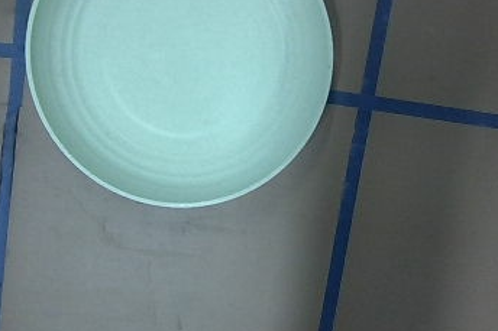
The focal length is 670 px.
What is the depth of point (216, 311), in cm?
49.0
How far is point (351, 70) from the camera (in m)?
0.460
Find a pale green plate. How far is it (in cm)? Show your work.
Location: (180, 42)
Endpoints: (26, 52), (332, 52)
Apparent size = 332 - 26 = 306 px
Actual size ≈ 20.1 cm
Distance from the camera = focal length × actual size / apparent size = 670 × 20.1 / 306 = 44.0 cm
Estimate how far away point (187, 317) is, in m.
0.492
